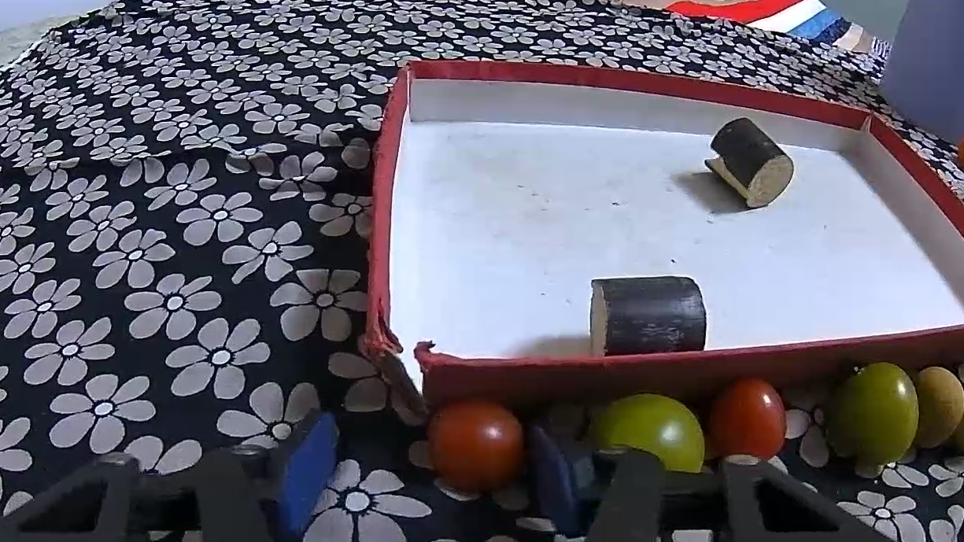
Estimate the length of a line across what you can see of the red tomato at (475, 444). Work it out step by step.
Physical size ≈ 2.5 cm
Endpoints: (473, 400), (479, 493)
Size in the image = √((479 − 473)² + (493 − 400)²) = 93 px
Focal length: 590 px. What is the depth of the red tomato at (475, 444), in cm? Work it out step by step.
Distance = focal length × physical size ÷ size in the image = 590 × 2.5 ÷ 93 = 15.9 cm
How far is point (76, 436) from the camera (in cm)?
15.5
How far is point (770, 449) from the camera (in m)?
0.15
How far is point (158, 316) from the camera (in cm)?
20.3
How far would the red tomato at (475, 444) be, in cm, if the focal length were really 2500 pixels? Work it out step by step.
Distance = focal length × physical size ÷ size in the image = 2500 × 2.5 ÷ 93 = 67.2 cm
